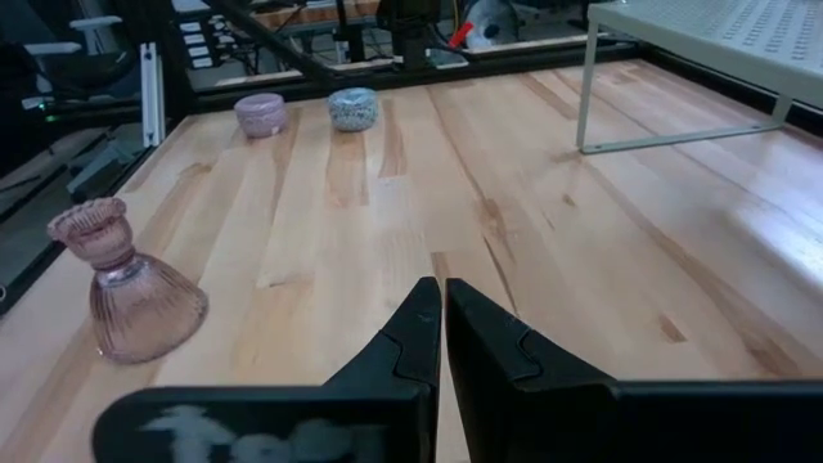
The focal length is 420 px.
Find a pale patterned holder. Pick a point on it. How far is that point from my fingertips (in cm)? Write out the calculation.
Where the fingertips would meet: at (449, 300), depth ~ 10.9 cm
Pale patterned holder: at (149, 304), depth ~ 25.8 cm
Ahead = object depth - fingertip depth = 25.8 - 10.9 = 14.9 cm
Right of the fingertips ~ -17.2 cm
Down from the fingertips ~ 2.8 cm
Straight-line distance = sqrt(ahead**2 + right**2 + down**2) = sqrt(14.9**2 + (-17.2)**2 + 2.8**2) = 22.9 cm
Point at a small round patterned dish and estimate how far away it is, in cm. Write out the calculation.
Location: (352, 102)
Edge pixels: (329, 109), (377, 109)
Apparent span = 377 - 329 = 48 px
Real span ~ 5.8 cm
Depth = focal length * real span / apparent span = 420 * 5.8 / 48 = 50.8 cm
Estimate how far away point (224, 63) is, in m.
1.655
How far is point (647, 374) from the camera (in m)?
0.221
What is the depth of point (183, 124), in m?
0.603
